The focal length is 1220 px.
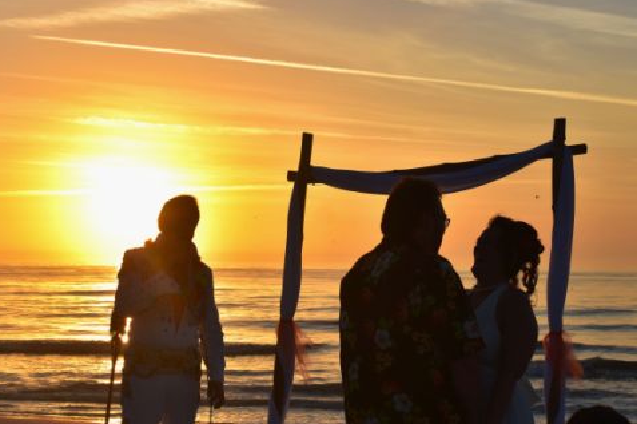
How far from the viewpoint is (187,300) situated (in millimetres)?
6804

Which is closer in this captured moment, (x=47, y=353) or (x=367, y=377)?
(x=367, y=377)

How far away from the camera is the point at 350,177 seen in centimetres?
759

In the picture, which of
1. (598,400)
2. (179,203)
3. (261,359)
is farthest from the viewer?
(261,359)

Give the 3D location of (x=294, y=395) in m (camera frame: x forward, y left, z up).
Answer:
(23.81, 0.47, -3.56)

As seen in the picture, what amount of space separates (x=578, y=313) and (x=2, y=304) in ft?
85.5

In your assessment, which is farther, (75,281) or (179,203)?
(75,281)

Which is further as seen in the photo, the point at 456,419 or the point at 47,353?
the point at 47,353

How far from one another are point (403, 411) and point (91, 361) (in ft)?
91.0

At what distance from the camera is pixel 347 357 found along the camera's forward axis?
4781 mm

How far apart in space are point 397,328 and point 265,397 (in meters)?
18.9

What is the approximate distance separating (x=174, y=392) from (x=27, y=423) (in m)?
10.4

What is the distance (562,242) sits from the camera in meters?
6.90

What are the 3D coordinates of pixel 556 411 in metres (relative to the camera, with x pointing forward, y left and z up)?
(6.62, -1.30, -1.08)

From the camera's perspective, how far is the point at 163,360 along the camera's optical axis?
6648mm

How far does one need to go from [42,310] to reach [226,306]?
803 cm

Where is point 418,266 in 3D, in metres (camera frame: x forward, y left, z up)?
(4.60, -0.38, -0.21)

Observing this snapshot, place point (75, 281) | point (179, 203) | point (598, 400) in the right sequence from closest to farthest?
point (179, 203) < point (598, 400) < point (75, 281)

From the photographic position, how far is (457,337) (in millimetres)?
4531

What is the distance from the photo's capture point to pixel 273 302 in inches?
2288

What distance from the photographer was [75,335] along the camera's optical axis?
4079cm

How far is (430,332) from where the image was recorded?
179 inches

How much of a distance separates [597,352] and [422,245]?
3251 centimetres
